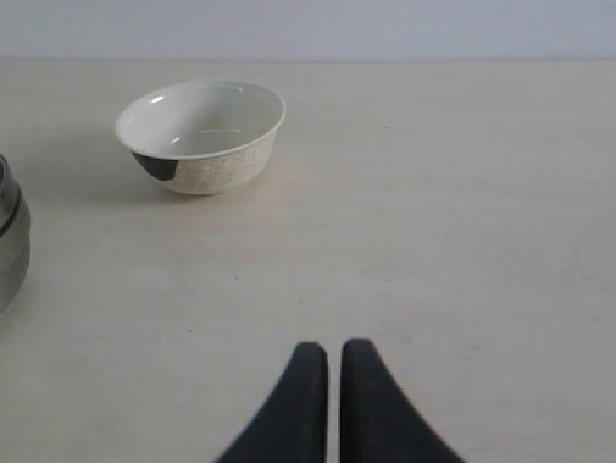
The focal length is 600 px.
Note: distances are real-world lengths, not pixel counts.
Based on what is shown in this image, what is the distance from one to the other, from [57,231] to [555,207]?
35.9cm

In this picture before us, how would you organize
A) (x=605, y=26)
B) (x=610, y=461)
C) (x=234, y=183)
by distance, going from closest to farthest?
(x=610, y=461)
(x=234, y=183)
(x=605, y=26)

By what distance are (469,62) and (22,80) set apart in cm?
48.0

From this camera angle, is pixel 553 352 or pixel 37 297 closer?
pixel 553 352

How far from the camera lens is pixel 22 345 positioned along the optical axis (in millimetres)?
361

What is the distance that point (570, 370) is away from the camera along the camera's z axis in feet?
1.028

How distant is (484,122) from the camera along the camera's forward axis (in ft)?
1.731

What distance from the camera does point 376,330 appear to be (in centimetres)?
34.7

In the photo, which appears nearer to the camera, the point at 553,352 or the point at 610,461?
the point at 610,461

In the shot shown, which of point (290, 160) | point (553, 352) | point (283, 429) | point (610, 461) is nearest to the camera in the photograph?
point (283, 429)

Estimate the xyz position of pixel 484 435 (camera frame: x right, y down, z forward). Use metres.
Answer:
(0.085, 0.098, 0.289)

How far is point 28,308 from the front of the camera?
1.264ft

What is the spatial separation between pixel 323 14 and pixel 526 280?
0.382m

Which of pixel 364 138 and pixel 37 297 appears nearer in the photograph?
pixel 37 297

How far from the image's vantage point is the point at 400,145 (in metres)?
0.508

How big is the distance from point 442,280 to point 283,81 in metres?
0.332

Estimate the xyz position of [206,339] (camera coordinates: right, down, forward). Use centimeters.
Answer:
(-5.8, 6.2, 35.3)

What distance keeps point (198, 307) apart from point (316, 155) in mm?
187

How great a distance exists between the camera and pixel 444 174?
0.469 meters

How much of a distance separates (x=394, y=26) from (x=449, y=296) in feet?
1.190

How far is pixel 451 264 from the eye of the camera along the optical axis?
38.5 cm

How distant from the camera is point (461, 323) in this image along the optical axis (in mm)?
345

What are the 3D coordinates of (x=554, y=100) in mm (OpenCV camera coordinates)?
(230, -122, 552)
